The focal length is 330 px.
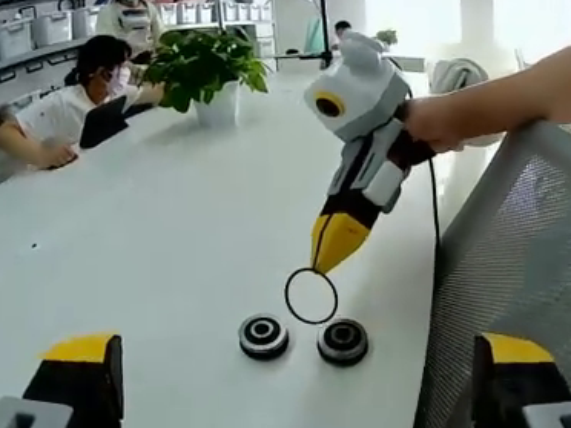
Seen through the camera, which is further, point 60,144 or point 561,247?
point 60,144

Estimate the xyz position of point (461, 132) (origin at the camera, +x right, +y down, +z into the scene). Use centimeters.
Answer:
(17.0, -7.8, 27.5)

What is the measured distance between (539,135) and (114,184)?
73.1cm

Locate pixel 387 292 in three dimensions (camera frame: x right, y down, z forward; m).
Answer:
(0.104, 0.082, 0.317)

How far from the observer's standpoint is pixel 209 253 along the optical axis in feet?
1.322

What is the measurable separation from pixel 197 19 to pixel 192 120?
271.0cm

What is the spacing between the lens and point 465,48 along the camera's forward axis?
434.8 cm

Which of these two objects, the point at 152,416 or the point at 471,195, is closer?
the point at 152,416

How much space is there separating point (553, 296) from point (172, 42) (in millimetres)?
1017

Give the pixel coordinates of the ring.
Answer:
(289, 295)

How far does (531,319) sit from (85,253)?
0.533 meters

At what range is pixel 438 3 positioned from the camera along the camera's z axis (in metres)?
4.179

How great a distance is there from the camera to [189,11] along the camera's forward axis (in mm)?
2829

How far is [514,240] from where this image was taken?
0.236 meters

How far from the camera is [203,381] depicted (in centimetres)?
24.7

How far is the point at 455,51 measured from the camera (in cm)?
445.2

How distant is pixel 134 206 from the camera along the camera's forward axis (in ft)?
1.746

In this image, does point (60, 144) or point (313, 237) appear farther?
point (60, 144)
